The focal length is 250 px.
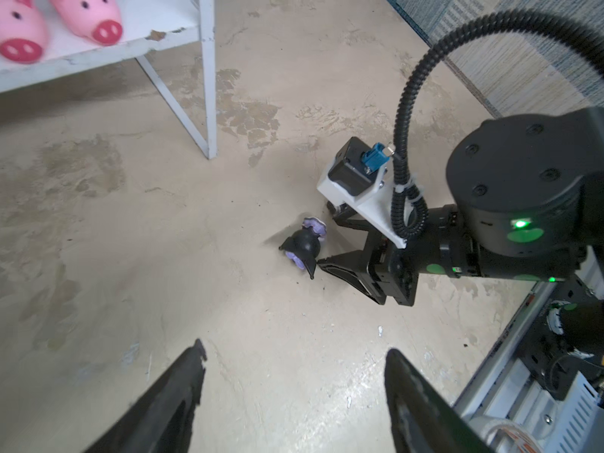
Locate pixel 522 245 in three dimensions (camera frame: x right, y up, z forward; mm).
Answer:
(129, -10, 153)

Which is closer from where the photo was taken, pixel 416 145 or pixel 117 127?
pixel 117 127

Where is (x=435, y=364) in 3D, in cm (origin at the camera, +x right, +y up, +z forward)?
(16.2, -15.6, 31.9)

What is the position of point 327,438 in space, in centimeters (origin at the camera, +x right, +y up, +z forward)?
(2.4, -19.6, 25.9)

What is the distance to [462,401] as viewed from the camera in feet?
1.04

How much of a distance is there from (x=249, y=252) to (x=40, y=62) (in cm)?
21.9

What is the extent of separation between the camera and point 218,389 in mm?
247

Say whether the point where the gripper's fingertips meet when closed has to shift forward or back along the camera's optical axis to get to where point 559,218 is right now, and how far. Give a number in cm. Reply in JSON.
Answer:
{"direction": "forward", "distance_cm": 3.8}

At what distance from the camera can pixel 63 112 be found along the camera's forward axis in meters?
0.30

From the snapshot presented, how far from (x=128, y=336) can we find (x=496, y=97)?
0.80 metres

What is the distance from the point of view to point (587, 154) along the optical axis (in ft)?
0.39

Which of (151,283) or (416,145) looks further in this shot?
(416,145)

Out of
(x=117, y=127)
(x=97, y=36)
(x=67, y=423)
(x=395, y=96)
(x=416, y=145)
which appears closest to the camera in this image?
(x=97, y=36)

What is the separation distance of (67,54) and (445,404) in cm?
23.9

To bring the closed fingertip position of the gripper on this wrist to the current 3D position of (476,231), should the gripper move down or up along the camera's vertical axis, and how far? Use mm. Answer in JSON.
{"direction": "up", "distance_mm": 45}

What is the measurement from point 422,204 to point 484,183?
0.07 meters

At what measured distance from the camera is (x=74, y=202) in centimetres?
26.7

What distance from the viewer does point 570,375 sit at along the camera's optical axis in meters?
0.36

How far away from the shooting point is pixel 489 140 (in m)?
0.15

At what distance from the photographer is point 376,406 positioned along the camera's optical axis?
0.926 feet

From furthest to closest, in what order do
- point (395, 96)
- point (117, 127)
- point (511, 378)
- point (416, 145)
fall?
point (395, 96) > point (416, 145) > point (511, 378) > point (117, 127)

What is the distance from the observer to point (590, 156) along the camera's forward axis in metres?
0.12

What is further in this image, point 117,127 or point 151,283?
point 117,127

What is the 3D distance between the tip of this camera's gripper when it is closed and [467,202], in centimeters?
12.3

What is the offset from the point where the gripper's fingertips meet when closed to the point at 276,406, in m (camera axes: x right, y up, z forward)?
(-0.022, -0.118, 0.161)

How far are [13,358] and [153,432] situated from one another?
0.26m

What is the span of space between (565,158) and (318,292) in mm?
237
